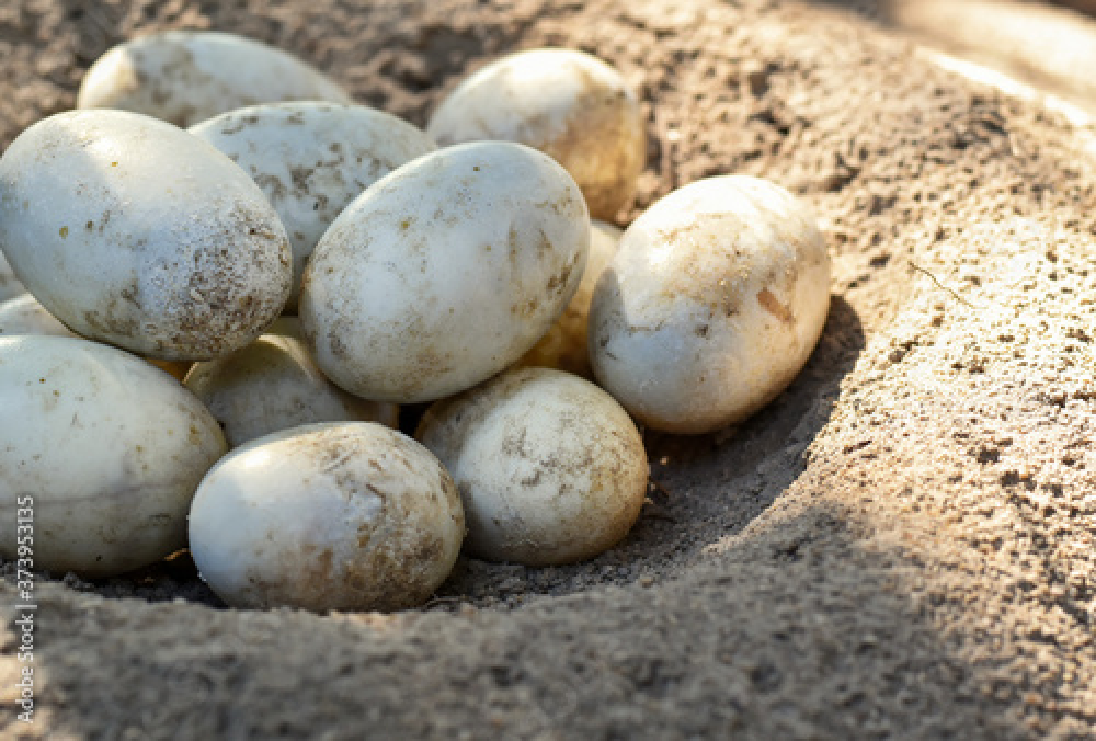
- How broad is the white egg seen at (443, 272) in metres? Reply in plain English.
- In reality, the white egg seen at (443, 272) is 0.044 m wide.
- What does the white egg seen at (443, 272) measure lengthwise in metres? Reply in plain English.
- The maximum extent of the white egg seen at (443, 272) is roughly 0.062 m.
